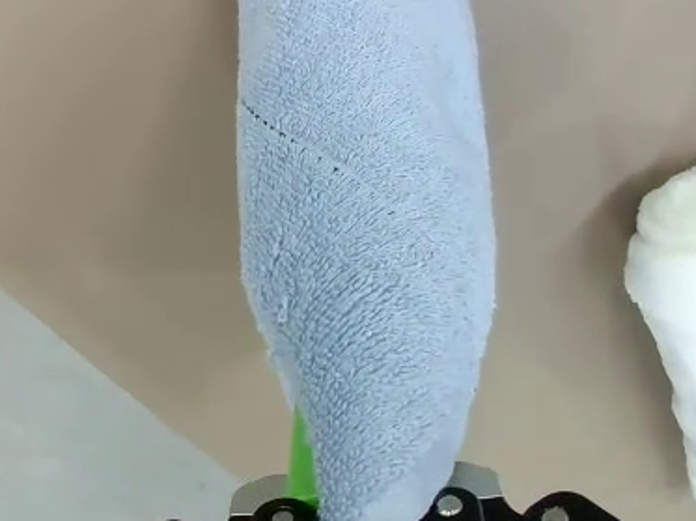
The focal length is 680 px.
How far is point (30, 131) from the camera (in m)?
0.26
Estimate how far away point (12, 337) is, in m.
1.29
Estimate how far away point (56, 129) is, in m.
0.26
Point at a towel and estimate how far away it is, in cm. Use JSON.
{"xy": [364, 185], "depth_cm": 13.3}
